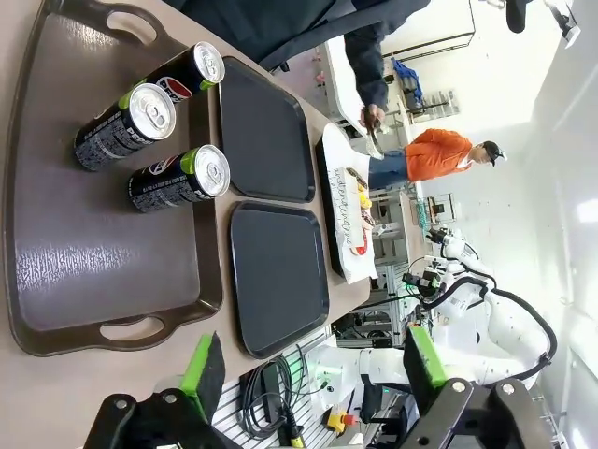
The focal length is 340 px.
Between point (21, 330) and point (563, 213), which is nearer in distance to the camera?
point (21, 330)

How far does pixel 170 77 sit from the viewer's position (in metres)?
0.329

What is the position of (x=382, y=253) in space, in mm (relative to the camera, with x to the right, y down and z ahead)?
(739, 217, 2916)

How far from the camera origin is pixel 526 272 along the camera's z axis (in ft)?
11.705

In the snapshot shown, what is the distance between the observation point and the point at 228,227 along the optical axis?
0.516 metres

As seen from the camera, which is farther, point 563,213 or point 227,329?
point 563,213

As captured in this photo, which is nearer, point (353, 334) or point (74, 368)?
point (74, 368)

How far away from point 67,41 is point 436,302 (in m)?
1.191

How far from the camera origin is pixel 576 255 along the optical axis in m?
2.827

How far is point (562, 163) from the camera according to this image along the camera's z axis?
9.433ft

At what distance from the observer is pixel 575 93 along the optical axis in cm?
237.0

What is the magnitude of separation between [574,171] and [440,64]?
2.051 meters

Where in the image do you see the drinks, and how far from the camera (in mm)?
(178, 179), 311 mm

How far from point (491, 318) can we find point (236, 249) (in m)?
0.906

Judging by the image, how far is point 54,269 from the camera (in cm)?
26.2

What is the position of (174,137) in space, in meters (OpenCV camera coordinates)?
(-0.171, -0.127, 0.433)

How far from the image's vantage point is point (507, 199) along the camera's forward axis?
142.00 inches

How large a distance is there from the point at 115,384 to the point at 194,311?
0.464 feet
